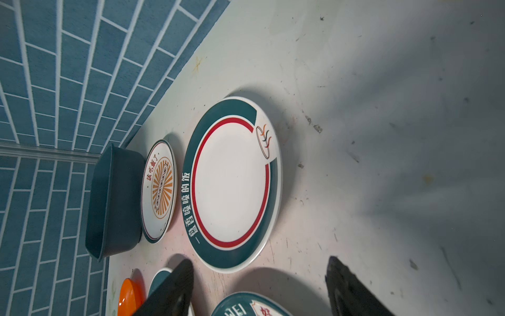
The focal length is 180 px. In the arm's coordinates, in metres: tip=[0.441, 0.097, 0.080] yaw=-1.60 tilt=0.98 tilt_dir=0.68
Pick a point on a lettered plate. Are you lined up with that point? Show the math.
Lettered plate: pixel (232, 169)
Going straight down, the gripper lands at: (312, 247)
Error right in the picture ≈ -0.100 m
Error up in the picture ≈ 0.072 m
Picture right, in the arm's axes = (cos(yaw), sin(yaw)) = (cos(-1.60), sin(-1.60)) = (-0.029, -1.000)
Picture up, in the arm's axes = (-sin(yaw), cos(yaw)) = (1.000, -0.029)
Move = error right × picture right + error up × picture up = -0.100 × (-0.029, -1.000) + 0.072 × (1.000, -0.029) = (0.075, 0.098) m
Target = tip + move = (0.441, 0.097) + (0.075, 0.098) = (0.516, 0.195) m
Distance to move = √(0.075² + 0.098²) = 0.123 m
Lined up (within 0.02 m)? 0.123 ≥ 0.02, so no
